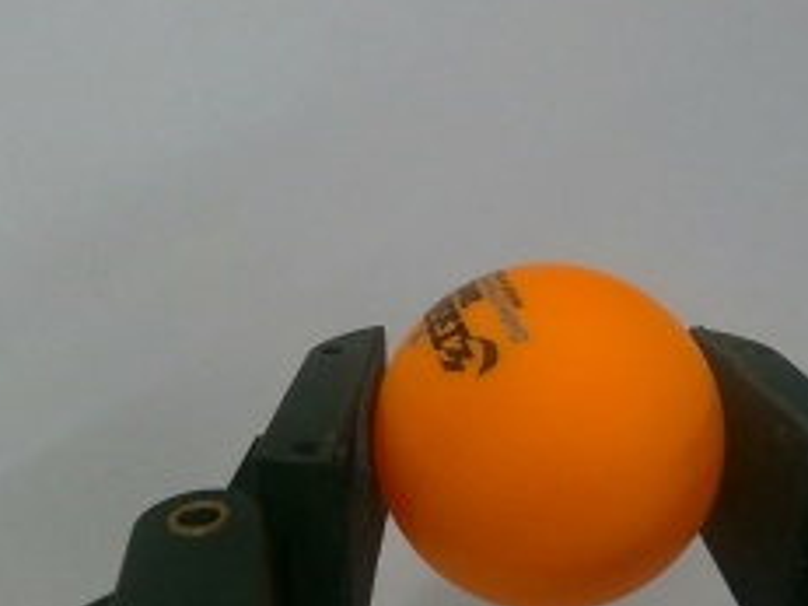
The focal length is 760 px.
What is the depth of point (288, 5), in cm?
23.1
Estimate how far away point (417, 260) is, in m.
0.195
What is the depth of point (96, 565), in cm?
15.0
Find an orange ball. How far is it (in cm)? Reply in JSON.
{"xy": [547, 404], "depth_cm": 8.0}
